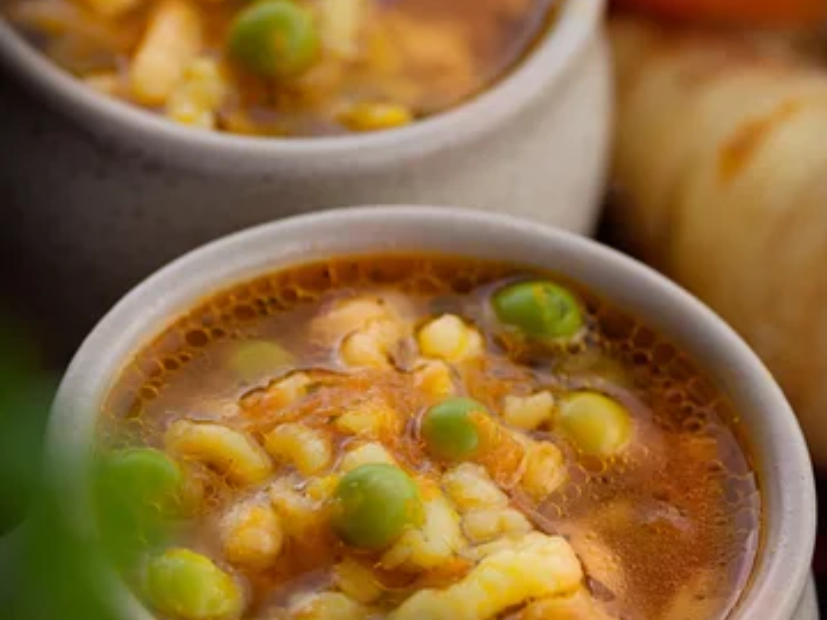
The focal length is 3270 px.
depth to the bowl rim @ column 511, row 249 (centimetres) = 39.7
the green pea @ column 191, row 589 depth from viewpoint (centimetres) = 34.5
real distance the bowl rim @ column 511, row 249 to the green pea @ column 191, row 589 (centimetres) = 7.3
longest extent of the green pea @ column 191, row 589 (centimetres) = 1.1
